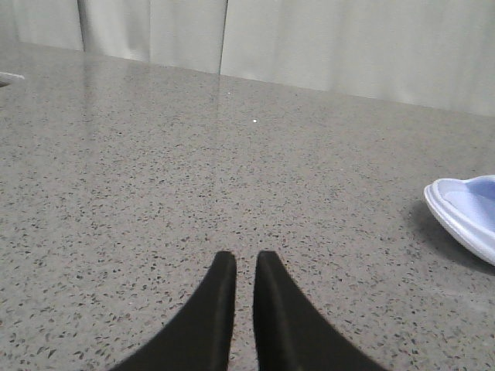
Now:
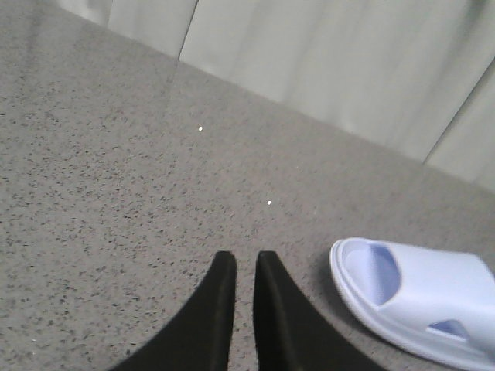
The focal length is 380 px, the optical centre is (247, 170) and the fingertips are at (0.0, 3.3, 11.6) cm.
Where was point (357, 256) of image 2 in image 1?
[456, 196]
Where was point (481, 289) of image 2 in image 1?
out of view
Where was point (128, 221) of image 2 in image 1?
[203, 199]
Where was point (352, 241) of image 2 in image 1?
[445, 181]
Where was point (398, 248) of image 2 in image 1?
out of view
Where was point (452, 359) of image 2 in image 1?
out of view
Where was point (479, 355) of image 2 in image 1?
out of view
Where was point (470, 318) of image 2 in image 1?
out of view
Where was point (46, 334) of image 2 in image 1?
[142, 297]
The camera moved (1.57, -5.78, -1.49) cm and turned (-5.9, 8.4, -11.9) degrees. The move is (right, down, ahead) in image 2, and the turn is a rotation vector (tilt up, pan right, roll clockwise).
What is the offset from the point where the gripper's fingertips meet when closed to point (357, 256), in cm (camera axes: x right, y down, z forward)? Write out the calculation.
Match in image 1: (456, 196)
Lens distortion: small
With the camera's turn undone = (456, 196) rotated by (5.9, -8.4, 11.9) degrees = (383, 191)
Parallax in y = 191 - 256 = -65 px
Pixels from centre = 191 - 170 = 21 px
Depth = (focal length * move down - pixels from centre * move ahead) / parallax = (380 * (-5.78) - 21 * (-1.49)) / (-65) = (-2196.4 - (-31.29)) / (-65) = -2165.11 / (-65) = 33.3 cm
Right of the camera = (x - centre x) * depth / focal length = (357 - 247) * 33.3 / 380 = 9.6 cm
Down from the camera = (y - centre y) * depth / focal length = (256 - 170) * 33.3 / 380 = 7.5 cm
From the fingertips = (right, down, depth) - fingertips = (9.6, 7.5, 33.3) - (0.0, 3.3, 11.6) = (9.6, 4.2, 21.7) cm
Would closing now pinch that exact spot? no
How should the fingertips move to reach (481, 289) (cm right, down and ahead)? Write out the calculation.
Match in image 1: out of view, so can't triangulate
Estimated depth ≈ 29.6 cm
Right of the camera ≈ 18.0 cm
Down from the camera ≈ 9.2 cm
From the fingertips = (right, down, depth) - fingertips = (18.0, 9.2, 29.6) - (0.0, 3.3, 11.6) = (18.0, 5.9, 18.0) cm
Would closing now pinch that exact spot? no
